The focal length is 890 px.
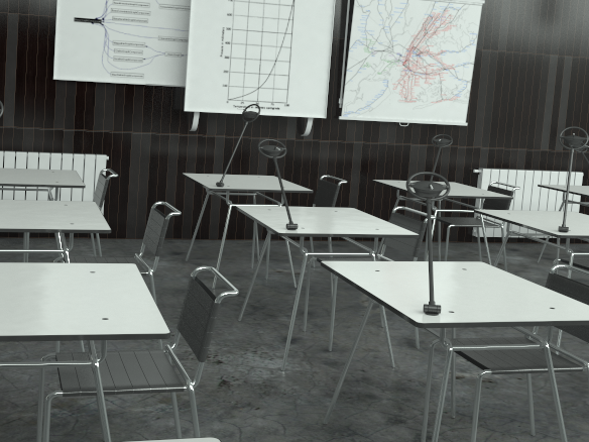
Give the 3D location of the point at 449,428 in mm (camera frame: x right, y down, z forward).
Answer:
(618, 826, 3656)

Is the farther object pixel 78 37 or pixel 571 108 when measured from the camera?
pixel 571 108

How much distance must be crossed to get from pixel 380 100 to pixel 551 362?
16.3ft

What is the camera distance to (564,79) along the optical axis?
8.25m

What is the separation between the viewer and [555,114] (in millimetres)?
8280

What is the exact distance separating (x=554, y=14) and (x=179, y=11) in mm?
3462

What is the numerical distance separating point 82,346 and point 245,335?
105 centimetres

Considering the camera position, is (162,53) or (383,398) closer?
(383,398)

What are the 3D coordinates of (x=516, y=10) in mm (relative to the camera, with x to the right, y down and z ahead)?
(2006, -1897, 8006)

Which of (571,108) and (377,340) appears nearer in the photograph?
(377,340)

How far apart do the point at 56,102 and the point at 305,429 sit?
4294mm

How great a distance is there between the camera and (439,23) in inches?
301

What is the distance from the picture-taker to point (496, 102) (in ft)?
26.5

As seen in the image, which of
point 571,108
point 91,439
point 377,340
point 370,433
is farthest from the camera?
point 571,108

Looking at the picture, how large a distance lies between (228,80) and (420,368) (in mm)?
3469

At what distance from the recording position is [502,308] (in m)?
2.88

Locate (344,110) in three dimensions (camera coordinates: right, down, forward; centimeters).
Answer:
(43, -94, 760)

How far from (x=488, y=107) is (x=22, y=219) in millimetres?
5147

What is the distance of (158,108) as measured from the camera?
284 inches

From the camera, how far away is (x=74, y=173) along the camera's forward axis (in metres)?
6.02

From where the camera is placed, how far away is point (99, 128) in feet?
23.3

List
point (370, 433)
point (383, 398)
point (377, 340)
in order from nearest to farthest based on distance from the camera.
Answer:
point (370, 433), point (383, 398), point (377, 340)

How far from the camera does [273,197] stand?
763cm
